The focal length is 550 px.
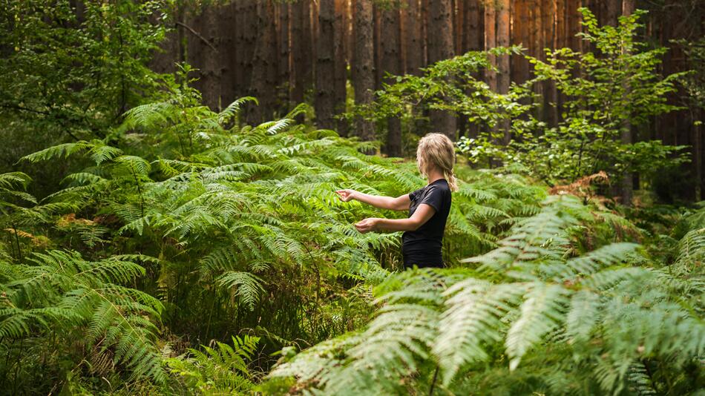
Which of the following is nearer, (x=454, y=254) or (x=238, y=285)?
(x=238, y=285)

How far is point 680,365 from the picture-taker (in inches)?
81.0

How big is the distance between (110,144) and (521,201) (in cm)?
527

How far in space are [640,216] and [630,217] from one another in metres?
0.31

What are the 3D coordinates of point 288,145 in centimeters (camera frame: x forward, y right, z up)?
(755, -89, 73)

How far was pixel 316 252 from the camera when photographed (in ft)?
14.2

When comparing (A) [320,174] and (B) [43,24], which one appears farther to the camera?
(B) [43,24]

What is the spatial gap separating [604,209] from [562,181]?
187 centimetres

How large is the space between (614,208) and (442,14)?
7.80m

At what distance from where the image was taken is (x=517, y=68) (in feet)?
83.2

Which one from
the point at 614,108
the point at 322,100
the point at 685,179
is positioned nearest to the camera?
the point at 614,108

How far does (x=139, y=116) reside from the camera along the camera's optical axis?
583 centimetres

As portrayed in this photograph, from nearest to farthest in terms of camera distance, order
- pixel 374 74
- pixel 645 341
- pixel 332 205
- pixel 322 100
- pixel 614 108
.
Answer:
pixel 645 341, pixel 332 205, pixel 614 108, pixel 322 100, pixel 374 74

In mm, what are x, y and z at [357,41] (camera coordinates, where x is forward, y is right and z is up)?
(13984, 124, 4008)

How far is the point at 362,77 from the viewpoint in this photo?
1350 cm

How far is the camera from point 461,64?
30.6ft

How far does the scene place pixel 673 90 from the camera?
28.3 feet

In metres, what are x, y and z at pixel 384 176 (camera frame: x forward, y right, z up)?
(6.41, 0.37, 0.26)

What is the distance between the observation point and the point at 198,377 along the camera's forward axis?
3.04 metres

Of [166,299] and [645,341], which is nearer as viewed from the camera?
[645,341]

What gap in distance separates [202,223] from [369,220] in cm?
130

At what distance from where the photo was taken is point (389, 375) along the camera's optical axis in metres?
1.96

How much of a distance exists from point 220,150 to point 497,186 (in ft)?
12.9
